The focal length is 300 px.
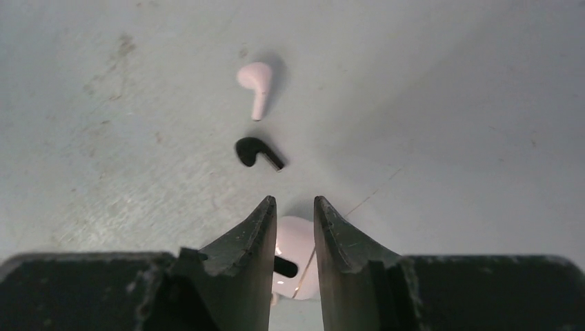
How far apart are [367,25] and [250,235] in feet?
0.395

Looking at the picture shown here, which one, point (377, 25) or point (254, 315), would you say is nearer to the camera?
point (254, 315)

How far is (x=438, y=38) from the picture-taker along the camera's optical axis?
0.484 ft

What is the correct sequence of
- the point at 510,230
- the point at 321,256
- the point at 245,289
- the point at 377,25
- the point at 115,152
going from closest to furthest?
the point at 245,289, the point at 321,256, the point at 377,25, the point at 510,230, the point at 115,152

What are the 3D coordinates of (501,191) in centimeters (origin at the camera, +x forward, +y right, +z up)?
(16.8, 11.8, -1.5)

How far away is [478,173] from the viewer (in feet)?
0.545

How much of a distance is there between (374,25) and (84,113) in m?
0.186

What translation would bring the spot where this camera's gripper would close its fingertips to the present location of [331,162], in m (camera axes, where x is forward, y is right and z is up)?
(0.028, 0.022, 0.020)

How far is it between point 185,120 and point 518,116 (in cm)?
18.7

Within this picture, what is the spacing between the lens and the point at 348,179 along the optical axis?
17.9 centimetres

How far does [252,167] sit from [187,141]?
0.147 feet

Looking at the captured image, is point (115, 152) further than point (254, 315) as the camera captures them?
Yes

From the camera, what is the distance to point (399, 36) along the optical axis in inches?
5.90

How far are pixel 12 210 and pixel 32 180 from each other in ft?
0.125

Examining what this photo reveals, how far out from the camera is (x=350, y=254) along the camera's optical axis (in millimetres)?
76

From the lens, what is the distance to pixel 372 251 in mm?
79

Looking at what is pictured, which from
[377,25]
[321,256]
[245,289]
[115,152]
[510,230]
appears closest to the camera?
[245,289]

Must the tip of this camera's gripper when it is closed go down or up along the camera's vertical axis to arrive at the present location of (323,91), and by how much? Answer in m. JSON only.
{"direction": "up", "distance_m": 0.059}

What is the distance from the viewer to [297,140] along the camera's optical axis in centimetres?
17.6

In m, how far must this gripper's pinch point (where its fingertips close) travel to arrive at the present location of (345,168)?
0.044

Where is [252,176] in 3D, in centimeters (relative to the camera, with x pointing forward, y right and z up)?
(18.8, -2.7, -0.6)

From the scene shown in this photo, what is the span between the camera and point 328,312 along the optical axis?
3.57 inches

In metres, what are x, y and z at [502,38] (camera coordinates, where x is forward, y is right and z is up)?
(0.143, 0.101, 0.062)

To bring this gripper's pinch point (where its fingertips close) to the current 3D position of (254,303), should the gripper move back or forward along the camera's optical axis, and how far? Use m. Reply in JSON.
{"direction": "back", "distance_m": 0.065}

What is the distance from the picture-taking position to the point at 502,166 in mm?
163

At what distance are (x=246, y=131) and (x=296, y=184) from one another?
0.147 feet
